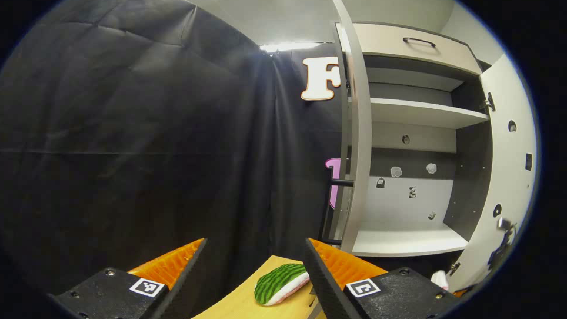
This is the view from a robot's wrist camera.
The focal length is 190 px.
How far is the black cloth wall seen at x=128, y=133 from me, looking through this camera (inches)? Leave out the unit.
11.9
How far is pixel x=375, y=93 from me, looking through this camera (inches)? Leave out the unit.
22.8
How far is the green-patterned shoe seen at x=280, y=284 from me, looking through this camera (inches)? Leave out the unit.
24.8
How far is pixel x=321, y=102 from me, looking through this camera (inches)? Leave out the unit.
41.5
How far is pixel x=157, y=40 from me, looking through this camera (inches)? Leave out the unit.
12.6
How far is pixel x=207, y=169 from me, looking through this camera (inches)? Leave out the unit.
23.5
